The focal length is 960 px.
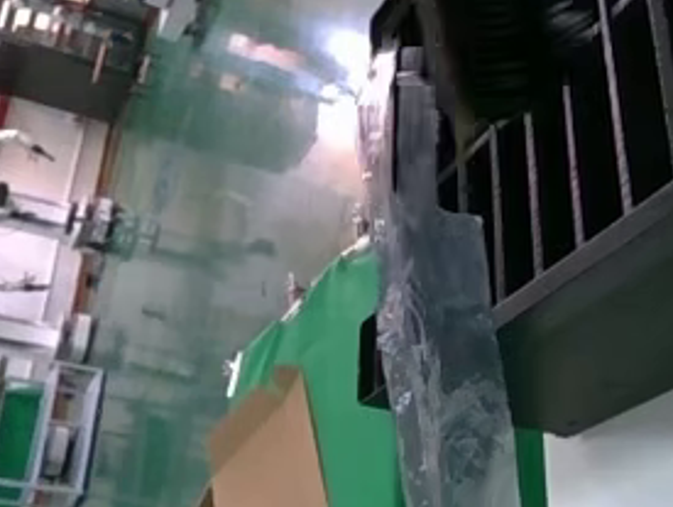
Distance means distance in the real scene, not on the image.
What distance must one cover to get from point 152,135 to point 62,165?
1289mm

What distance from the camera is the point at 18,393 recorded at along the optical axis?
656.3 cm

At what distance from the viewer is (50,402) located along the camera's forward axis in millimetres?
6651

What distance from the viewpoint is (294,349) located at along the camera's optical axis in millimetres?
1305

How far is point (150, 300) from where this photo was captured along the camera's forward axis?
20.011 ft

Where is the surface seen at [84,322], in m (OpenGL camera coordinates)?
(-1.913, -0.520, -7.454)

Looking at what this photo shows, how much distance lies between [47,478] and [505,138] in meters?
6.441

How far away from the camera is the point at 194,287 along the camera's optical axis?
5.196 m

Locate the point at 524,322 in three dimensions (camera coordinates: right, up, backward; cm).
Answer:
(9.9, -3.6, -50.2)

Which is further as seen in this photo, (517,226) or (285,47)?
(285,47)

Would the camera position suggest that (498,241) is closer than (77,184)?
Yes

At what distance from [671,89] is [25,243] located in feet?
26.340

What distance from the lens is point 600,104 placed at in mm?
551

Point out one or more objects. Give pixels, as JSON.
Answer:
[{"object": "bag", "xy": [444, 368]}]

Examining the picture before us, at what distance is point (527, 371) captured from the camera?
566 mm

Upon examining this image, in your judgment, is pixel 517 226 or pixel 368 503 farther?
pixel 368 503

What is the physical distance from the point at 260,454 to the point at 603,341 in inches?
31.08

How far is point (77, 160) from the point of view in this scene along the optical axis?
27.502 feet
